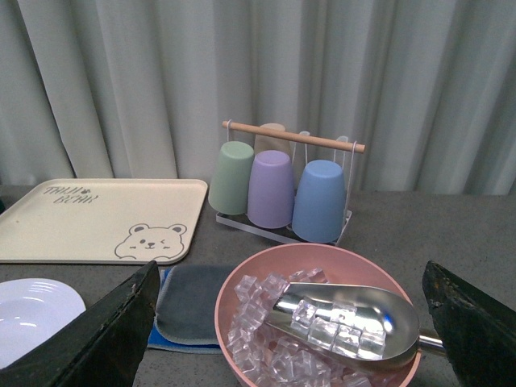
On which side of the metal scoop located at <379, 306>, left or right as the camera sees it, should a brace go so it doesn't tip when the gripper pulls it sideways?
left
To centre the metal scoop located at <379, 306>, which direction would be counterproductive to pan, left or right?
left
